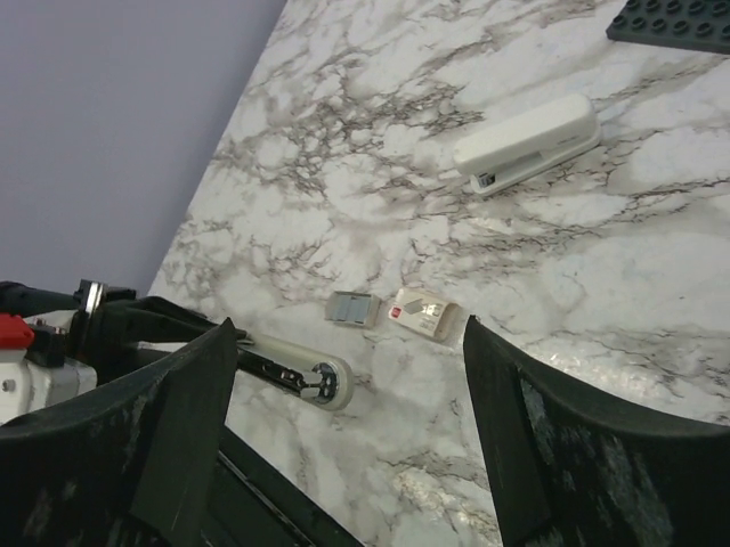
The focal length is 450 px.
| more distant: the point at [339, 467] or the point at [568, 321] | point at [339, 467] |
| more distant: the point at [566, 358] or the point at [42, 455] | point at [566, 358] |
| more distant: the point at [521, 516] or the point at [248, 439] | point at [248, 439] |
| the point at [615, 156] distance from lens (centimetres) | 32.2 |
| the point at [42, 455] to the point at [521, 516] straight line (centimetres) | 8.9 |
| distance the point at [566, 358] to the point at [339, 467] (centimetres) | 20.7 |
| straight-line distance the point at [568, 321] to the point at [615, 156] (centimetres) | 12.7 |
